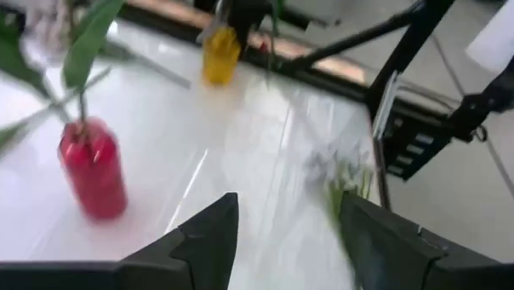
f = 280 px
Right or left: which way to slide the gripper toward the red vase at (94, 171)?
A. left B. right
A. left
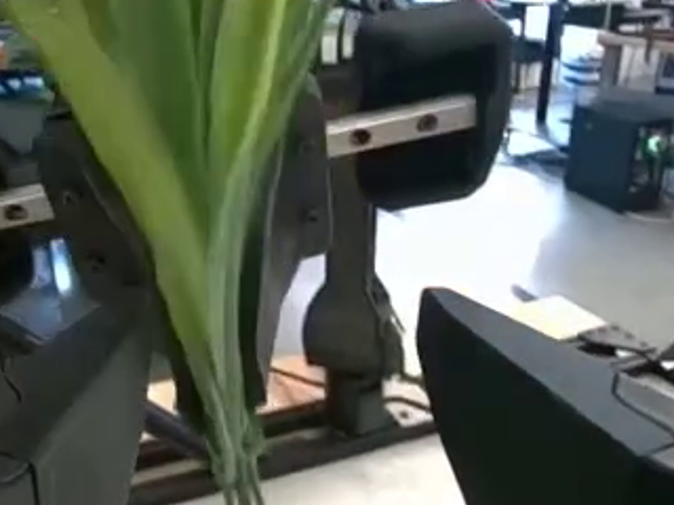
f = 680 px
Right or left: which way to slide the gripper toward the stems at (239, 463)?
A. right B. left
B. left
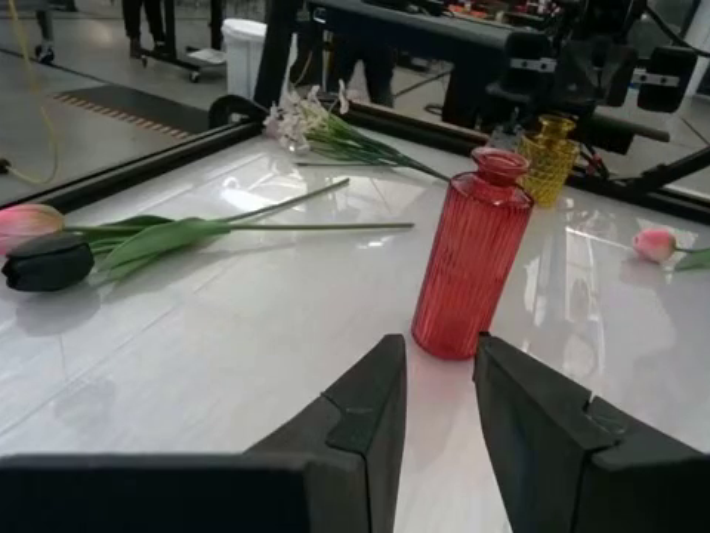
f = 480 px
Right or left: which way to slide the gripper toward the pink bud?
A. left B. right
A. left
